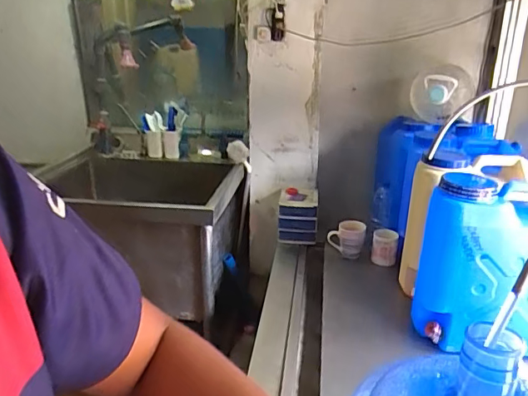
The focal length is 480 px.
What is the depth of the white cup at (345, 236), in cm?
159.7
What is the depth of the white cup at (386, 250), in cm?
157.3
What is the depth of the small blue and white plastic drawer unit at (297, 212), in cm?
174.4
